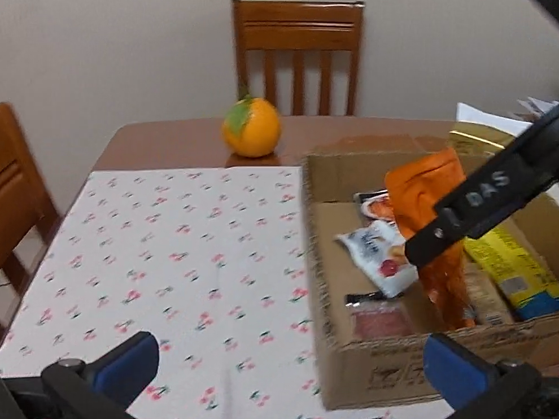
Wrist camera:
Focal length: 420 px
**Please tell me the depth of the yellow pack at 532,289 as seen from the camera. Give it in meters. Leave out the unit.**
0.320

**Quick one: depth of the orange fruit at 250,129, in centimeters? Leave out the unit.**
52.3

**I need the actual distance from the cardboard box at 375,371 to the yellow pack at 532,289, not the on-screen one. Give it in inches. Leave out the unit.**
7.0

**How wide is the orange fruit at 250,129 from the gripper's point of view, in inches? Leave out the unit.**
3.0

